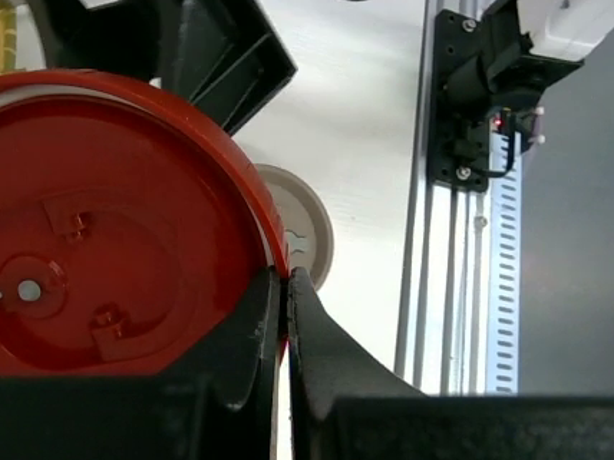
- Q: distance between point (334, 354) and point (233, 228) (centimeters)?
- About 6.8 centimeters.
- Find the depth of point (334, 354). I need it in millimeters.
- About 89 millimeters.
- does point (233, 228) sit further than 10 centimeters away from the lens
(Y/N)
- Y.
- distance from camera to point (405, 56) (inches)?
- About 23.0 inches.
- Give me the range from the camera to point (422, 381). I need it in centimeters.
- About 51.9 centimeters.
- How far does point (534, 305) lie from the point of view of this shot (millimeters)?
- About 589 millimeters.
